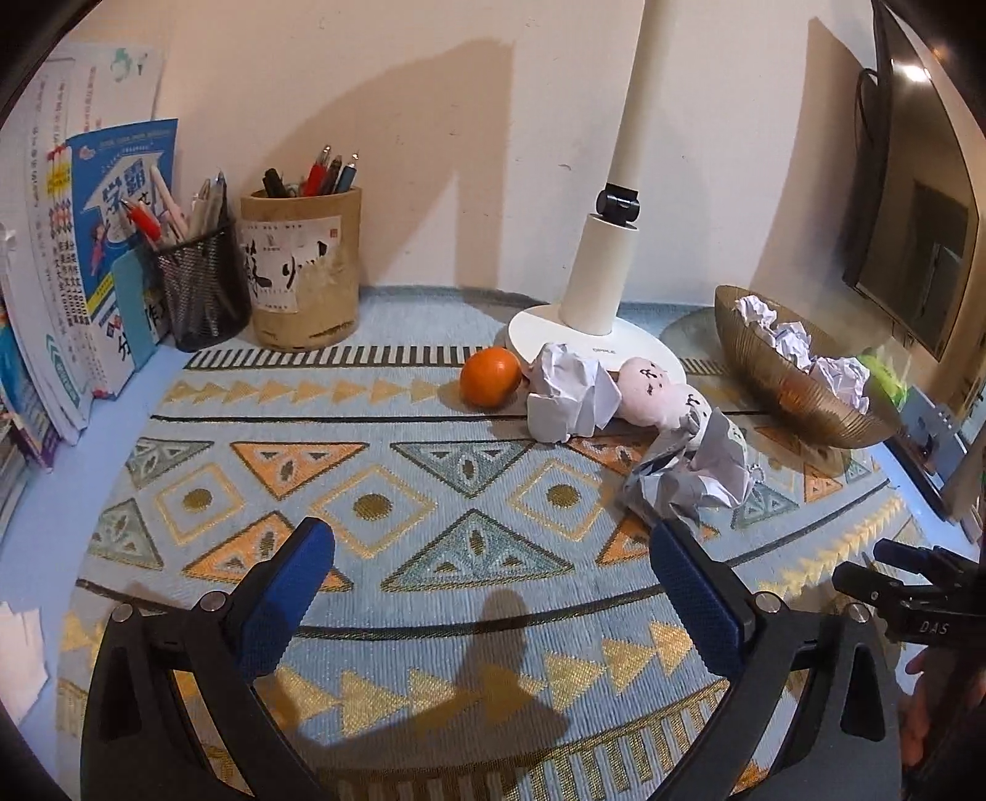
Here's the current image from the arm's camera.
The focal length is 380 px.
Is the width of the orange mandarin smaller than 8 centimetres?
yes
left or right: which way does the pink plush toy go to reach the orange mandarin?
left
